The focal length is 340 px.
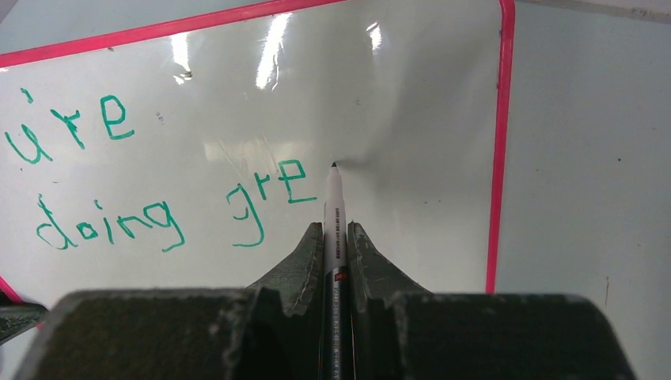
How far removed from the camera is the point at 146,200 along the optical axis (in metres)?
0.209

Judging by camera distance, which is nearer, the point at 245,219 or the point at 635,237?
the point at 245,219

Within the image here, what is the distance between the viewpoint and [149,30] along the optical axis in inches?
6.44

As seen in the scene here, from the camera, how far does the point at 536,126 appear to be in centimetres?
35.9

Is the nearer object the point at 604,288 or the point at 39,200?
the point at 39,200

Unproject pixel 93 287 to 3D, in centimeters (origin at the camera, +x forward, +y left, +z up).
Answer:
(24.3, 17.7, -6.9)

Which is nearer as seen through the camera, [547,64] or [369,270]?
[369,270]

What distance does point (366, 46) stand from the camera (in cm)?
16.9

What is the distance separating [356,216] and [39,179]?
0.192 metres

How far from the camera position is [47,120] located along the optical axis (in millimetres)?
182

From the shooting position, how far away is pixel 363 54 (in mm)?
171

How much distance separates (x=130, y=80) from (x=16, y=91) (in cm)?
6.0

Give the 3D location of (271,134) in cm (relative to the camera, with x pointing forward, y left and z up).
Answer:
(19.1, 3.8, 3.3)

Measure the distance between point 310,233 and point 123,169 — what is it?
0.450ft

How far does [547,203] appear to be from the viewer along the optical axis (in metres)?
0.332

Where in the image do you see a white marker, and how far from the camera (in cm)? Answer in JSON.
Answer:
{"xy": [335, 214], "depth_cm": 13.8}

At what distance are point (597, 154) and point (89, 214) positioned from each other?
1.451 ft

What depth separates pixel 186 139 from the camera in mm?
191
